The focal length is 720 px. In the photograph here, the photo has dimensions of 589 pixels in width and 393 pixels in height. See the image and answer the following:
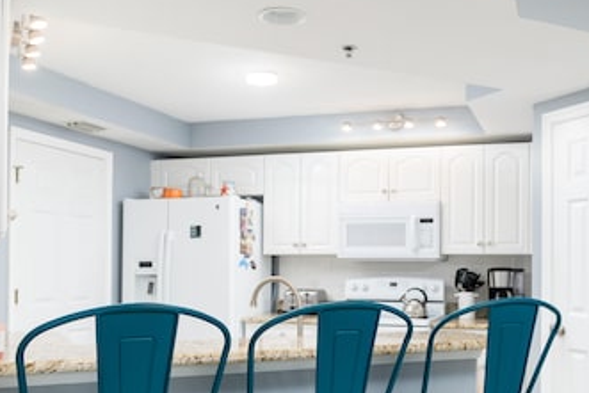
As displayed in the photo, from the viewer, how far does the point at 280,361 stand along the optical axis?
208 centimetres

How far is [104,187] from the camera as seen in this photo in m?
5.13

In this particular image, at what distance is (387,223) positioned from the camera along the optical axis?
501 cm

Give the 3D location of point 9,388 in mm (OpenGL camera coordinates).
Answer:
(-727, -494, -1872)

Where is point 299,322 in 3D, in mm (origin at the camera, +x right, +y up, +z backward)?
(17, -385, -2179)

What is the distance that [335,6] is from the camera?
8.50 feet

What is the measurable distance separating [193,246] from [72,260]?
2.55 ft

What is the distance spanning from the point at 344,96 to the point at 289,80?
0.50 meters

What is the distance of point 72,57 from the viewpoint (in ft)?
13.1

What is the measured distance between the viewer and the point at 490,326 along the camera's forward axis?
6.24ft

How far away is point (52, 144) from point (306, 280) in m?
2.09

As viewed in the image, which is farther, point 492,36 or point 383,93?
point 383,93

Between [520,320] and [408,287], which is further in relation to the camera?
[408,287]

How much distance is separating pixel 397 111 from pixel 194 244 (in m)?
1.66

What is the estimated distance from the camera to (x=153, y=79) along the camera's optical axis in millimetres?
4360

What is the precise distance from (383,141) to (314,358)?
10.5ft

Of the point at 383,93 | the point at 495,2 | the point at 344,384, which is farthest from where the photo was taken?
the point at 383,93

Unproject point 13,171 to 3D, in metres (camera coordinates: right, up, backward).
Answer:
(-1.61, 0.13, -4.34)

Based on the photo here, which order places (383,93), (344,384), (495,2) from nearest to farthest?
1. (344,384)
2. (495,2)
3. (383,93)

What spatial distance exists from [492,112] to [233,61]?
1508 millimetres

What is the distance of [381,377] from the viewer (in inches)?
89.3

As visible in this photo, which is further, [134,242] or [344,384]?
[134,242]

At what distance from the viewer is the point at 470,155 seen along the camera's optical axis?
4.89 meters
